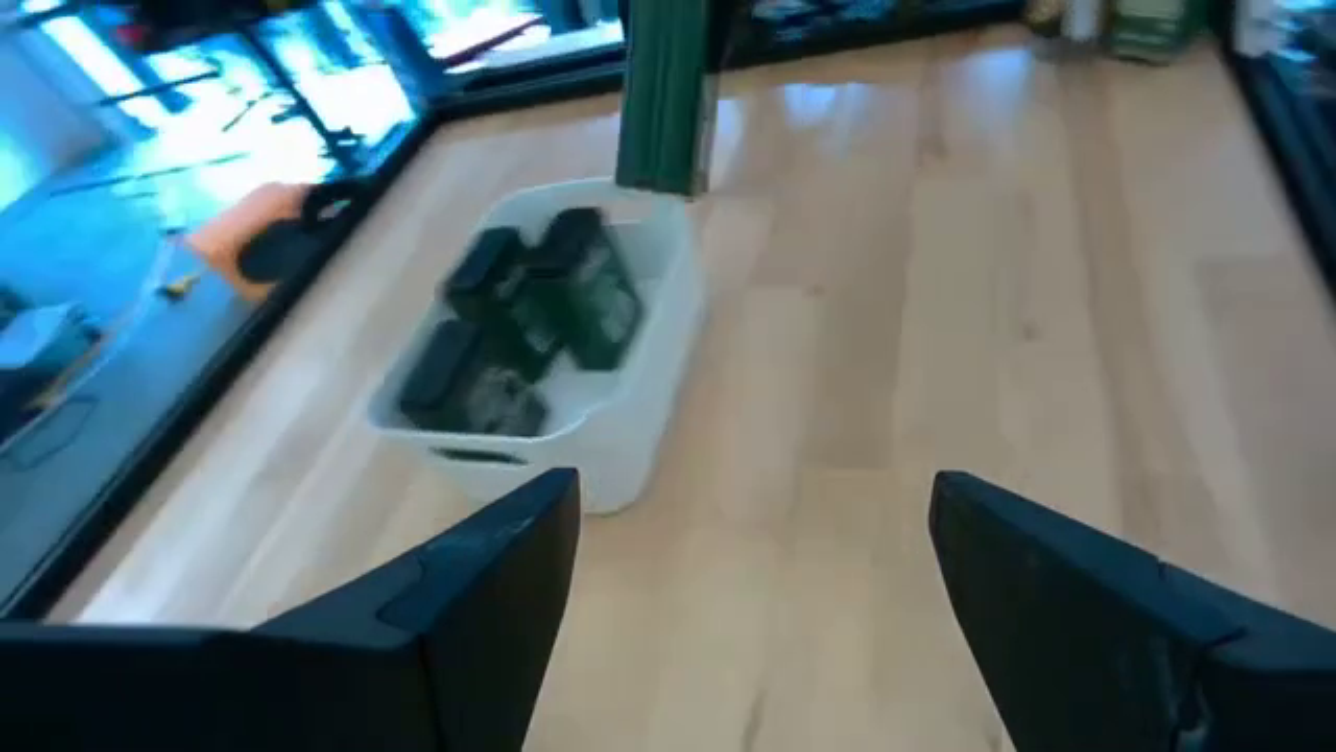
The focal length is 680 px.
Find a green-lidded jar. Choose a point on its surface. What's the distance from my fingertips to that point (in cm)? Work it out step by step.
Where the fingertips would meet: pixel (736, 501), depth ≈ 11.0 cm
Green-lidded jar: pixel (581, 283), depth ≈ 37.7 cm
Ahead = object depth − fingertip depth = 37.7 − 11.0 = 26.7 cm
Right of the fingertips ≈ -6.2 cm
Down from the fingertips ≈ -7.5 cm
Total distance = √(ahead² + right² + down²) = √(26.7² + (-6.2)² + (-7.5)²) = 28.4 cm
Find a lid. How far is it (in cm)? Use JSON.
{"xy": [451, 345], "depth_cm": 35.0}
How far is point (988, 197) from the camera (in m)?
0.424
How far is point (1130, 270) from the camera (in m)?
0.356
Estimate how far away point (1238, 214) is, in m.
0.358
